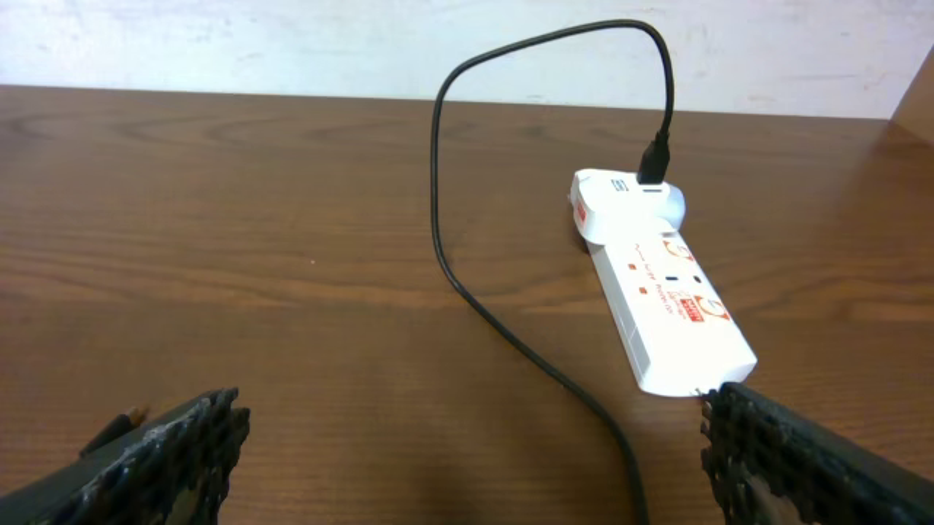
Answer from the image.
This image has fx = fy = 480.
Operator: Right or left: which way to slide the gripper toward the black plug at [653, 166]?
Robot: Right.
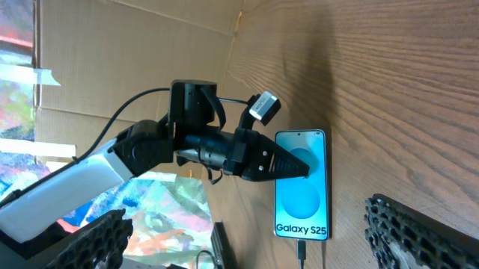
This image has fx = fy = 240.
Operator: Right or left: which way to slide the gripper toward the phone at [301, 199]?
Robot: Right.
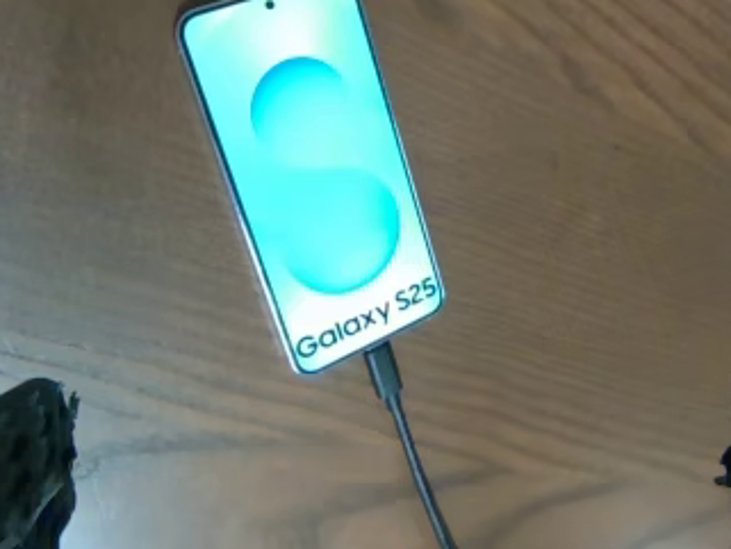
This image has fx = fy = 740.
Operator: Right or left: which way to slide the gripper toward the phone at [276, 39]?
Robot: Left.
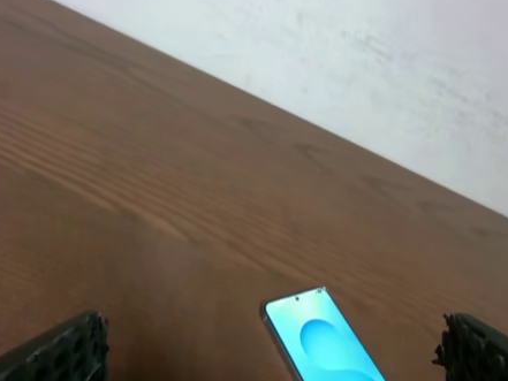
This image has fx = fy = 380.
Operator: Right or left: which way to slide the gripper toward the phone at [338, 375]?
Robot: Right.
